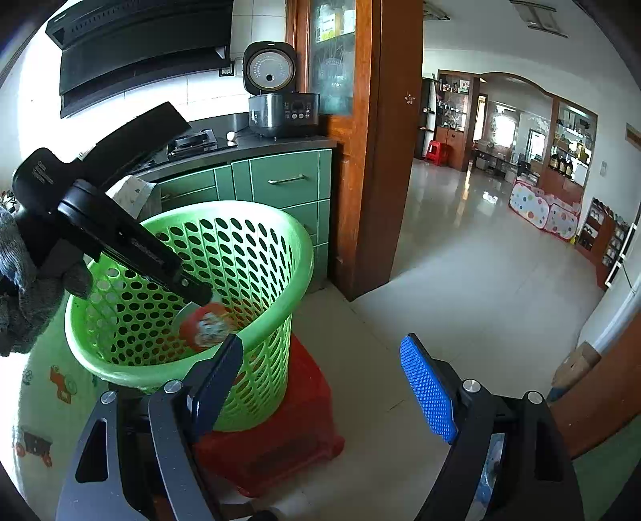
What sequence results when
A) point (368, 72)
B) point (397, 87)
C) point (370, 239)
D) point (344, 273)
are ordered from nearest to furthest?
point (368, 72) → point (397, 87) → point (370, 239) → point (344, 273)

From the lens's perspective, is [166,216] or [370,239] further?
[370,239]

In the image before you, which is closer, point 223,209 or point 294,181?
point 223,209

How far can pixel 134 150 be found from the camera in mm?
100

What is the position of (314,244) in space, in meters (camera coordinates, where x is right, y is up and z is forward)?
(-0.021, 0.125, 1.096)

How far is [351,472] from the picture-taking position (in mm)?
613

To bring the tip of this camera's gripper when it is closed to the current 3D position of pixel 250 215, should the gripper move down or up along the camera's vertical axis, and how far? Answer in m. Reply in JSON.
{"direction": "up", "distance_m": 0.110}

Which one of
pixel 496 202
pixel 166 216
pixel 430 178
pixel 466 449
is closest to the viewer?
pixel 466 449

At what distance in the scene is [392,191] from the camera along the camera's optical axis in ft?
3.205

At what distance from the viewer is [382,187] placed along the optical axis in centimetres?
93.7

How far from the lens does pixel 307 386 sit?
1.303ft

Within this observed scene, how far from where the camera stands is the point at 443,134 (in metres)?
3.871

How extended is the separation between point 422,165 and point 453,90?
199.3 cm

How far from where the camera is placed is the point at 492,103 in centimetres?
322.1

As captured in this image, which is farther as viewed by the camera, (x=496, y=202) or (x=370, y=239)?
(x=496, y=202)

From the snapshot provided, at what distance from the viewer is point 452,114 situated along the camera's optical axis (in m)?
3.671

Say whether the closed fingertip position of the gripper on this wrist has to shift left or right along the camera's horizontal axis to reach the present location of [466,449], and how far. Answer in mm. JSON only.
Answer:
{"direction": "right", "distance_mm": 38}

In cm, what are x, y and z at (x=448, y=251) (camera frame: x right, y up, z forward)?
(96.1, 15.9, 166.5)

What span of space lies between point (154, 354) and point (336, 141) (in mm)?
900

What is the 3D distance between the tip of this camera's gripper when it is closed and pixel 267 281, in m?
0.227

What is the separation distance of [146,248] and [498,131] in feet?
19.100

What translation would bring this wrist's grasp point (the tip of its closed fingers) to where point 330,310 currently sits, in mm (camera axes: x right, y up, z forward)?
(54, -149, 1067)

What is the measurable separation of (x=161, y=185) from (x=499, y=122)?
18.750 ft

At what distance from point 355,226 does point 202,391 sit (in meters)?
0.986

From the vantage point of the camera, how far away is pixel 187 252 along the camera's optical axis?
33.0 cm

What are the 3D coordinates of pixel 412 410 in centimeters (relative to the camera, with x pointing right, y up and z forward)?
(35.5, -52.6, 79.3)

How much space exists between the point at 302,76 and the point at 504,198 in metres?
3.663
